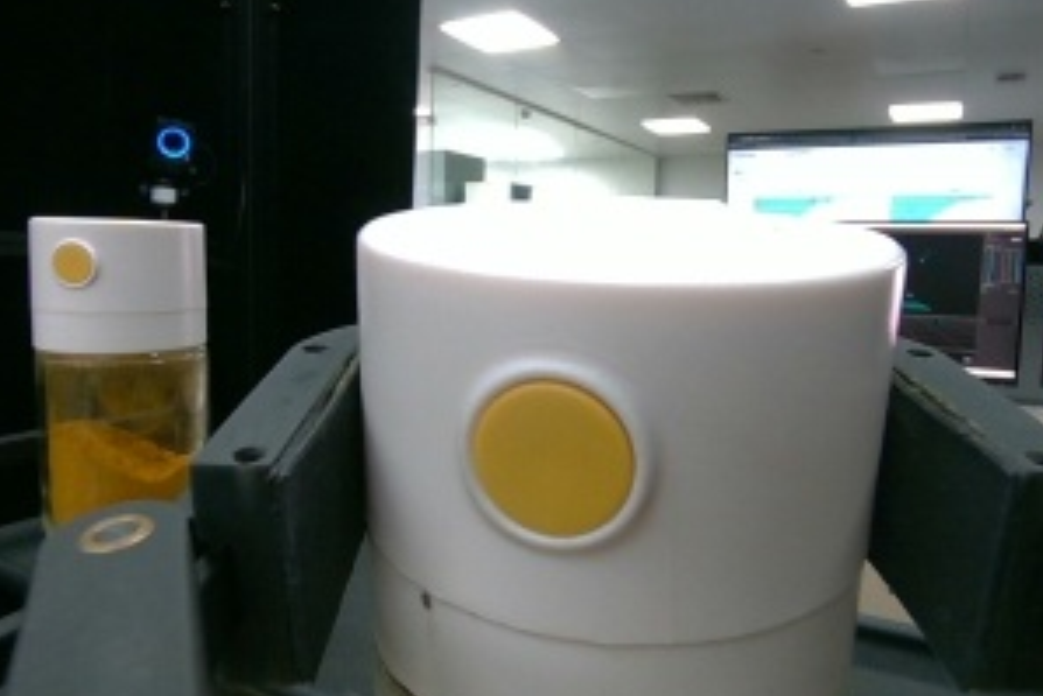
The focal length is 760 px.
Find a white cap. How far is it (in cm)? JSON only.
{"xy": [117, 267], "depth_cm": 23.4}
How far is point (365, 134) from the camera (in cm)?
125.4
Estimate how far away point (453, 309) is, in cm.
7.0
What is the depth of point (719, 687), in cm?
7.4
